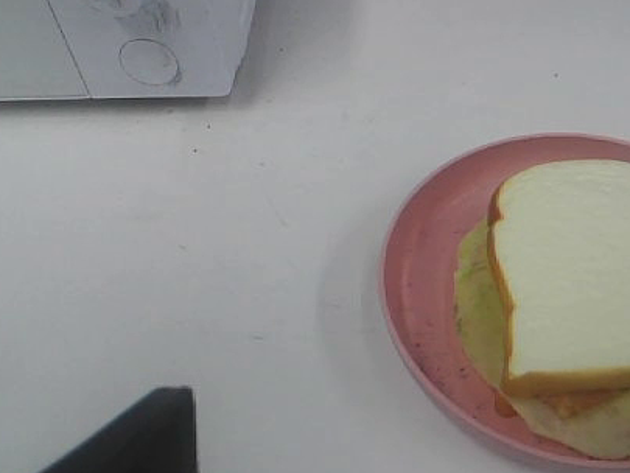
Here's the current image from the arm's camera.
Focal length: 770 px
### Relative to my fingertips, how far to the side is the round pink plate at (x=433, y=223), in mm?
Right by 12 mm

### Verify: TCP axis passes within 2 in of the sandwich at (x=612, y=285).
No

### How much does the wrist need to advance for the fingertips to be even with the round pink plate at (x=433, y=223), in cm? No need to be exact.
Approx. 32 cm

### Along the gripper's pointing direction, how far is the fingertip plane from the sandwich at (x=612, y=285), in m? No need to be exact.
Approx. 0.24 m

